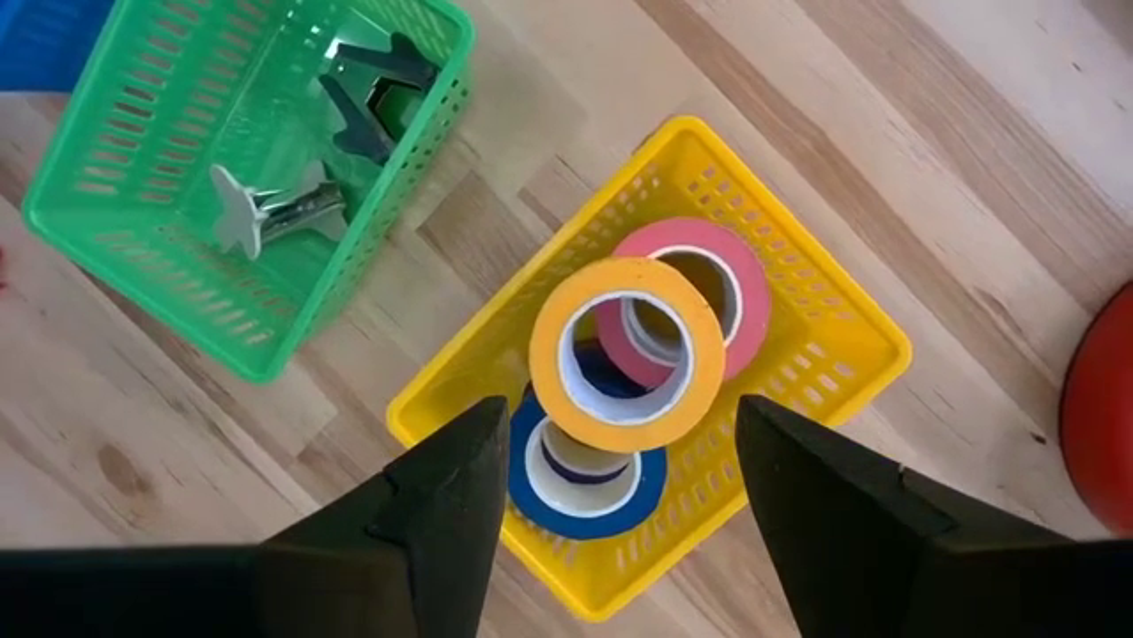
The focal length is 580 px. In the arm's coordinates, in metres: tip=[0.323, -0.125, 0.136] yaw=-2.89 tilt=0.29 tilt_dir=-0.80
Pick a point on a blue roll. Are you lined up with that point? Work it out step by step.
Blue roll: at (585, 488)
Spot straight below the gripper: (646, 345)
Gap right in the picture ~ -0.023 m
Gap up in the picture ~ -0.059 m
Picture right, in the arm's axes = (cos(yaw), sin(yaw)) = (cos(-2.89), sin(-2.89)) = (-0.969, -0.249)
Picture up, in the arm's axes = (-sin(yaw), cos(yaw)) = (0.249, -0.969)
Move = gap right * picture right + gap up * picture up = -0.023 * (-0.969, -0.249) + (-0.059) * (0.249, -0.969) = (0.008, 0.063) m
New position = tip + move = (0.323, -0.125) + (0.008, 0.063) = (0.331, -0.062) m
Distance to move = sqrt(0.008**2 + 0.063**2) = 0.064 m
Lined up (within 0.02 m)? 0.064 >= 0.02, so no
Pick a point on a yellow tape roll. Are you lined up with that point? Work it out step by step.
Yellow tape roll: at (631, 355)
Spot straight below the gripper: (646, 345)
Gap right in the picture ~ -0.005 m
Gap up in the picture ~ -0.003 m
Picture right, in the arm's axes = (cos(yaw), sin(yaw)) = (cos(-2.89), sin(-2.89)) = (-0.969, -0.249)
Picture up, in the arm's axes = (-sin(yaw), cos(yaw)) = (0.249, -0.969)
Move = gap right * picture right + gap up * picture up = -0.005 * (-0.969, -0.249) + (-0.003) * (0.249, -0.969) = (0.004, 0.004) m
New position = tip + move = (0.323, -0.125) + (0.004, 0.004) = (0.327, -0.121) m
Distance to move = sqrt(0.004**2 + 0.004**2) = 0.006 m
Lined up (within 0.02 m)? 0.006 < 0.02, so yes
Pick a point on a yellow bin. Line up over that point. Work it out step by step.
Yellow bin: at (832, 337)
Spot straight below the gripper: (646, 345)
Gap right in the picture ~ 0.071 m
Gap up in the picture ~ 0.000 m
Picture right, in the arm's axes = (cos(yaw), sin(yaw)) = (cos(-2.89), sin(-2.89)) = (-0.969, -0.249)
Picture up, in the arm's axes = (-sin(yaw), cos(yaw)) = (0.249, -0.969)
Move = gap right * picture right + gap up * picture up = 0.071 * (-0.969, -0.249) + 0.000 * (0.249, -0.969) = (-0.069, -0.018) m
New position = tip + move = (0.323, -0.125) + (-0.069, -0.018) = (0.254, -0.143) m
Distance to move = sqrt((-0.069)**2 + (-0.018)**2) = 0.071 m
Lined up before moving (within 0.02 m)? 0.071 >= 0.02, so no
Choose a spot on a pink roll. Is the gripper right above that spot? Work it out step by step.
Pink roll: at (744, 282)
Spot straight below the gripper: (646, 345)
Gap right in the picture ~ 0.033 m
Gap up in the picture ~ 0.023 m
Picture right, in the arm's axes = (cos(yaw), sin(yaw)) = (cos(-2.89), sin(-2.89)) = (-0.969, -0.249)
Picture up, in the arm's axes = (-sin(yaw), cos(yaw)) = (0.249, -0.969)
Move = gap right * picture right + gap up * picture up = 0.033 * (-0.969, -0.249) + 0.023 * (0.249, -0.969) = (-0.026, -0.031) m
New position = tip + move = (0.323, -0.125) + (-0.026, -0.031) = (0.297, -0.156) m
Distance to move = sqrt((-0.026)**2 + (-0.031)**2) = 0.040 m
Lined up (within 0.02 m)? 0.040 >= 0.02, so no
